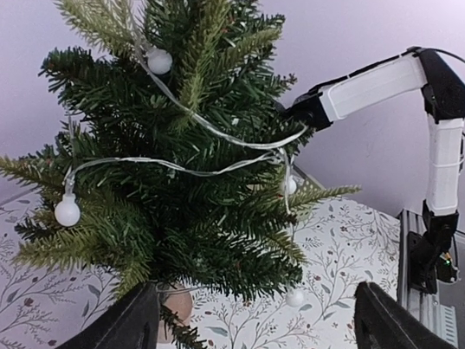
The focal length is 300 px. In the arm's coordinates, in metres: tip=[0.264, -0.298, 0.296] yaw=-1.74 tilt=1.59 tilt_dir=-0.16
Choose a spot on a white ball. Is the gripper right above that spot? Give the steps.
White ball: pixel (66, 212)
Where the gripper would land: below the picture
Offset right in the picture ≈ -0.104 m
Offset up in the picture ≈ 0.050 m
Picture right, in the arm's axes = (cos(yaw), sin(yaw)) = (cos(-1.74), sin(-1.74)) = (-0.168, -0.986)
Picture up, in the arm's axes = (-sin(yaw), cos(yaw)) = (0.986, -0.168)
Move = offset right × picture right + offset up × picture up = -0.104 × (-0.168, -0.986) + 0.050 × (0.986, -0.168) = (0.067, 0.094) m
Target = tip + move = (0.264, -0.298) + (0.067, 0.094) = (0.331, -0.204) m
Length of the move = √(0.067² + 0.094²) = 0.115 m
Lined up (within 0.02 m)? 0.115 ≥ 0.02, so no
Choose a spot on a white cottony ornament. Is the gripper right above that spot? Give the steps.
White cottony ornament: pixel (295, 296)
Where the gripper would land: below the picture
Offset right in the picture ≈ 0.128 m
Offset up in the picture ≈ 0.230 m
Picture right, in the arm's axes = (cos(yaw), sin(yaw)) = (cos(-1.74), sin(-1.74)) = (-0.168, -0.986)
Picture up, in the arm's axes = (-sin(yaw), cos(yaw)) = (0.986, -0.168)
Move = offset right × picture right + offset up × picture up = 0.128 × (-0.168, -0.986) + 0.230 × (0.986, -0.168) = (0.205, -0.165) m
Target = tip + move = (0.264, -0.298) + (0.205, -0.165) = (0.469, -0.463) m
Length of the move = √(0.205² + (-0.165)²) = 0.263 m
Lined up (within 0.02 m)? 0.263 ≥ 0.02, so no
